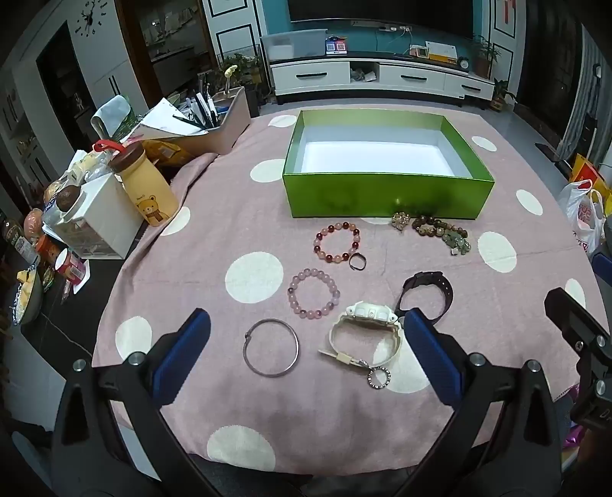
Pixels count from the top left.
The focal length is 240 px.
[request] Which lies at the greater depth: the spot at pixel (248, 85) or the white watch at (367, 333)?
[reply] the spot at pixel (248, 85)
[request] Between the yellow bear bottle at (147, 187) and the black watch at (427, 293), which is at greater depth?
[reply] the yellow bear bottle
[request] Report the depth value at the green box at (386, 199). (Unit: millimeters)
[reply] 276 millimeters
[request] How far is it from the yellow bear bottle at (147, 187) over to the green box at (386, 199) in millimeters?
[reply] 351 millimeters
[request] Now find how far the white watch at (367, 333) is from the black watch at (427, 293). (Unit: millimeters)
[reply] 82 millimeters
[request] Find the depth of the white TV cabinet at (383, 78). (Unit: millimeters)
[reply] 1476 millimeters
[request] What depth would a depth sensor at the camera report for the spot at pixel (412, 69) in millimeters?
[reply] 1366 millimeters
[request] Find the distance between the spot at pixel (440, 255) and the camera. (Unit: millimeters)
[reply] 259 millimeters
